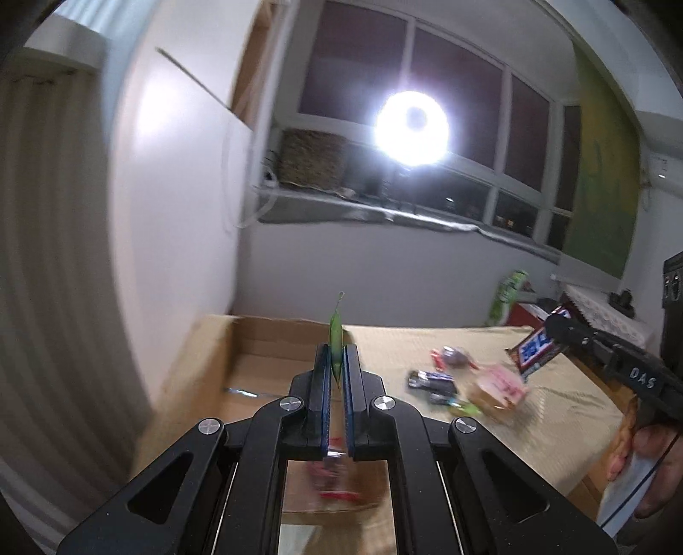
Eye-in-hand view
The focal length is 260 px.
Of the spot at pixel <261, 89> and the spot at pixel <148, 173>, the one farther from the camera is the spot at pixel <261, 89>.
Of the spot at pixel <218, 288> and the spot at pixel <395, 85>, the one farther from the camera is the spot at pixel <395, 85>.
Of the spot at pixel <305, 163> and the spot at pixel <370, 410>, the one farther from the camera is the spot at pixel <305, 163>.
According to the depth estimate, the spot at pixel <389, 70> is 121.9 cm from the camera.
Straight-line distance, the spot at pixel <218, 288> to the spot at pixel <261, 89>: 60.6 cm.
